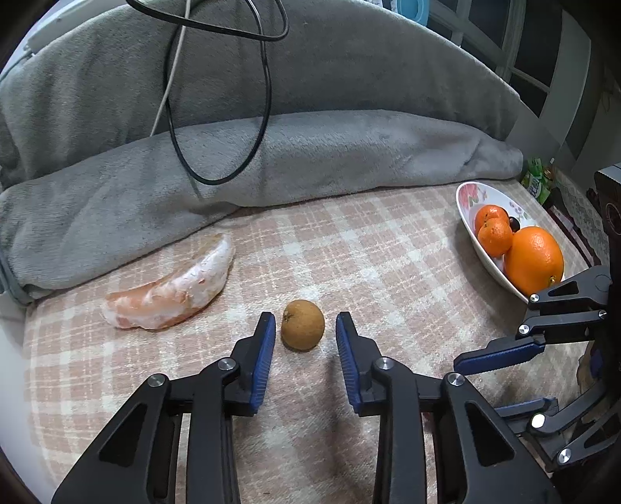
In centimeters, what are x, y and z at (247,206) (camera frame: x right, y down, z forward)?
(-5.1, -4.4, 19.9)

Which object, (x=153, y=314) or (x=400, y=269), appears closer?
(x=153, y=314)

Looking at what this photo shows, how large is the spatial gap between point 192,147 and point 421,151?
9.47 inches

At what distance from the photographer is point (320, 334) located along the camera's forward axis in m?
0.13

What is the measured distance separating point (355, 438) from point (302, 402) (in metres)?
0.04

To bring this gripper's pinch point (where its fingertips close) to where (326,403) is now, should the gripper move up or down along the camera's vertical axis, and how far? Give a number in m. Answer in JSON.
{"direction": "down", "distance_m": 0.045}

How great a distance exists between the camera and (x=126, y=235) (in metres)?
0.14

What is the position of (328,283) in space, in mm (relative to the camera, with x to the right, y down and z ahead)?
(16, 18, 162)

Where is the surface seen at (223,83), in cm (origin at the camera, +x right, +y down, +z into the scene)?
(-6.7, -14.1, 14.6)

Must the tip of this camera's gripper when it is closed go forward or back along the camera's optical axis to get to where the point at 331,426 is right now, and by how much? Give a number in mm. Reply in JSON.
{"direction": "back", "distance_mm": 26}

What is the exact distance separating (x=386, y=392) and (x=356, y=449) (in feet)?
0.22

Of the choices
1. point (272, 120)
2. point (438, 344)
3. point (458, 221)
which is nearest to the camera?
point (438, 344)

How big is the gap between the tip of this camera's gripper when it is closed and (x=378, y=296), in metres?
0.06

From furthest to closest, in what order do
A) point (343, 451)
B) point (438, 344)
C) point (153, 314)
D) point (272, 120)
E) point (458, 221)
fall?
point (458, 221) > point (272, 120) > point (438, 344) > point (153, 314) > point (343, 451)

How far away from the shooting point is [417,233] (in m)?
0.20

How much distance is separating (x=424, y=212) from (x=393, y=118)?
0.350ft

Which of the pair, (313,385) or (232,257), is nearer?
(313,385)

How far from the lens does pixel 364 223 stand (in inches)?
8.03

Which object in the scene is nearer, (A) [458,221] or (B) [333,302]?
(B) [333,302]

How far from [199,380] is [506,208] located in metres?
0.35

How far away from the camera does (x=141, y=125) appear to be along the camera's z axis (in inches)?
5.48

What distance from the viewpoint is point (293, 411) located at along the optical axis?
10.8cm

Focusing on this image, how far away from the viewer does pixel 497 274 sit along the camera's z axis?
0.476 feet

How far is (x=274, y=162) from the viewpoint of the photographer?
0.564 ft

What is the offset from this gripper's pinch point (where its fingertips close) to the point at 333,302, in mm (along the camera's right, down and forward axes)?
(18, -5, 22)

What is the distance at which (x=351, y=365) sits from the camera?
79mm

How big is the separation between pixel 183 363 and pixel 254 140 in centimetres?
15.8
